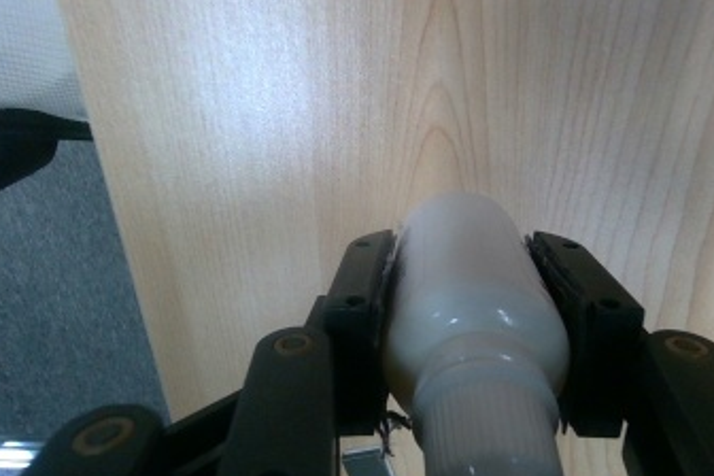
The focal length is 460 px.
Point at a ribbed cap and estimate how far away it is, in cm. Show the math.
Position in the image: (487, 404)
Opposite edges: (417, 435), (556, 431)
Span in the image = √((556 − 417)² + (435 − 431)²) = 139 px
Actual span ≈ 1.9 cm
Depth = focal length × actual span / span in the image = 460 × 1.9 / 139 = 6.3 cm
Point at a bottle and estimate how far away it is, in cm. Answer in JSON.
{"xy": [477, 345], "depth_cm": 6.9}
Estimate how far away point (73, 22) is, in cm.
15.2
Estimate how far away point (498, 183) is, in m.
0.178
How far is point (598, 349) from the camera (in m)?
0.075
